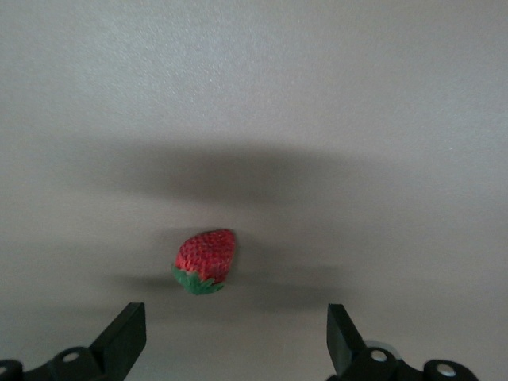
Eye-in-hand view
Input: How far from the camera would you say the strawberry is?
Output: 165 millimetres
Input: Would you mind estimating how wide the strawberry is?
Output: 30 millimetres
